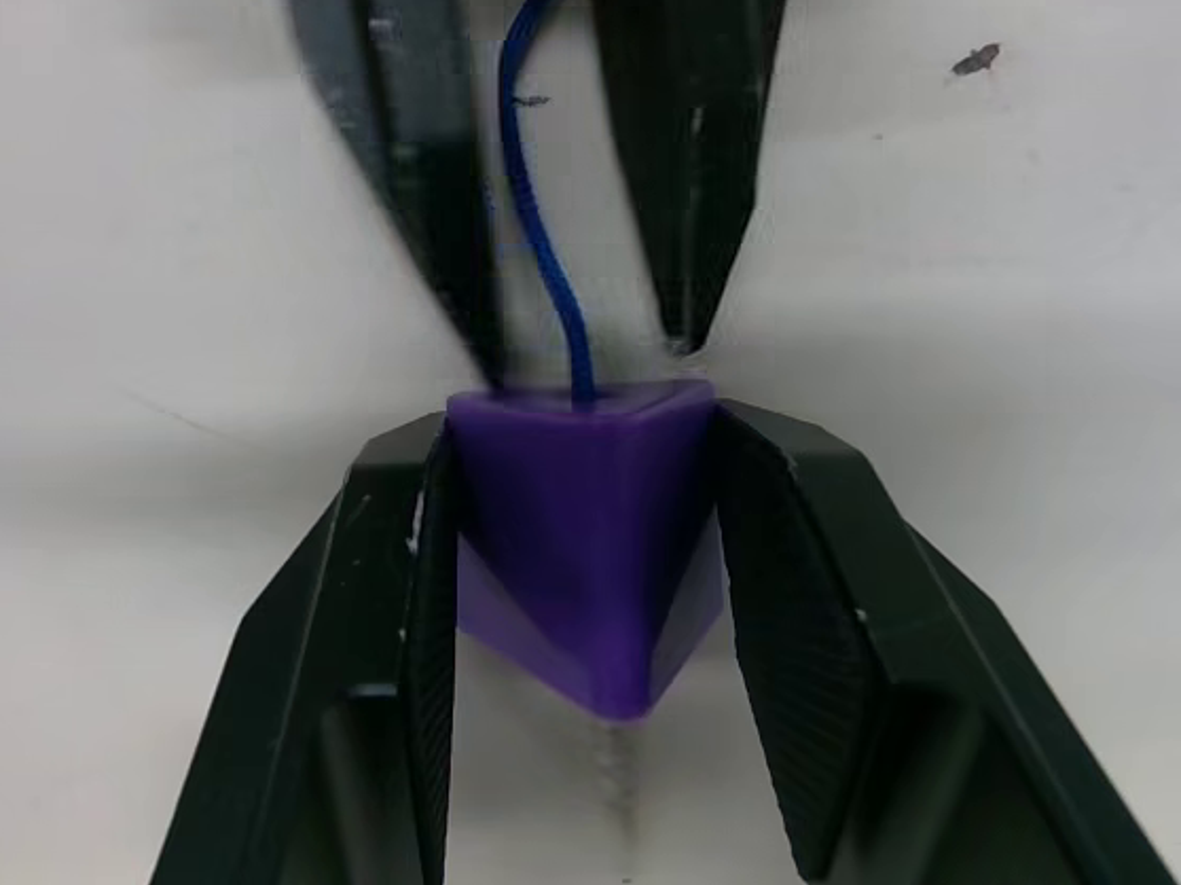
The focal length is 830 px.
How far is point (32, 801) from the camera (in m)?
0.101
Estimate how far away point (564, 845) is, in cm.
9.8
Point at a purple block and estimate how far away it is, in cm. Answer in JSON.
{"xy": [591, 574], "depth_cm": 8.1}
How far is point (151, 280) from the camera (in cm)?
10.7
